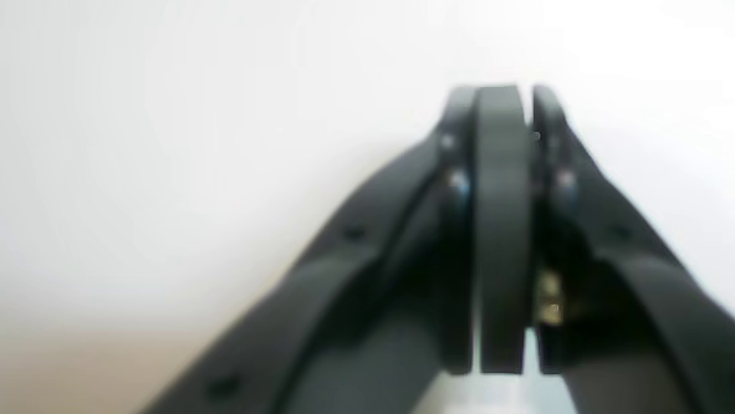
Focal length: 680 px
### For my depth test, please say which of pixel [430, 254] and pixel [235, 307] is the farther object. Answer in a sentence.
Seen from the camera, of pixel [430, 254] and pixel [235, 307] the further one is pixel [235, 307].

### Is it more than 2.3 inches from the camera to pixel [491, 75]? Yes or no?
Yes

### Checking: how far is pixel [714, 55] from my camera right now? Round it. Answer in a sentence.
Relative to the camera, pixel [714, 55] sits at a depth of 5 inches.

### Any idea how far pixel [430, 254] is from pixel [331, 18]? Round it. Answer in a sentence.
The distance separating pixel [430, 254] and pixel [331, 18] is roughly 3 inches.

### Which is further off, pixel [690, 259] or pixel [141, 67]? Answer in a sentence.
Checking pixel [690, 259] against pixel [141, 67], the farther from the camera turns out to be pixel [141, 67].

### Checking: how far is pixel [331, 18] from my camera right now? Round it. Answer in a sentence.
Looking through the camera, pixel [331, 18] is about 6 inches away.

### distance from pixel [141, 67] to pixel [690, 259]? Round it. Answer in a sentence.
Measured in 3D, the distance from pixel [141, 67] to pixel [690, 259] is 5 inches.

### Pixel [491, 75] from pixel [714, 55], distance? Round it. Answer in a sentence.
Pixel [491, 75] and pixel [714, 55] are 2 inches apart.

